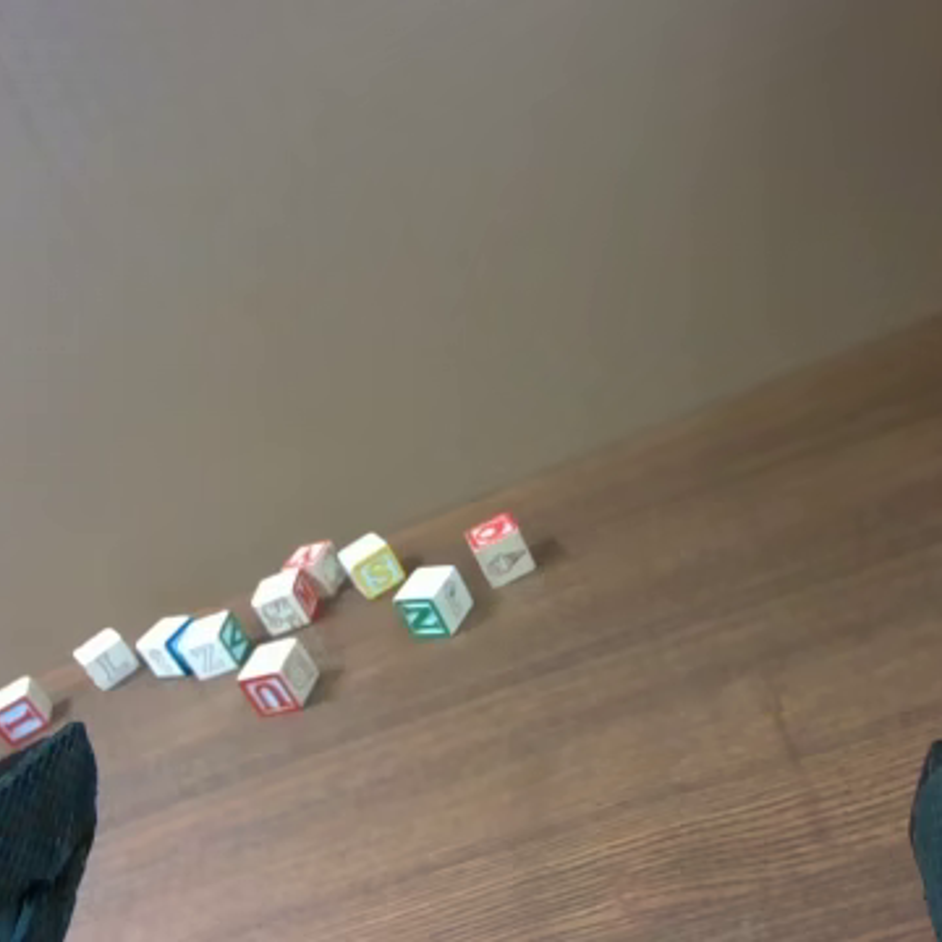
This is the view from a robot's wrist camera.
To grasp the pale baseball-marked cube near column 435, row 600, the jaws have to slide left.
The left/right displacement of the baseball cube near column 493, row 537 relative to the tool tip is 0.010 meters to the left.
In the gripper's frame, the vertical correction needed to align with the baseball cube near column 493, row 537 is 0.175 meters down.
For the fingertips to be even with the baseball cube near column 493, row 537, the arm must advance 0.370 meters.
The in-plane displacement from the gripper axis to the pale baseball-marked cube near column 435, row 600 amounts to 0.041 meters to the left and 0.194 meters down.
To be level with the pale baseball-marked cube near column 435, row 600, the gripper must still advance 0.331 meters.
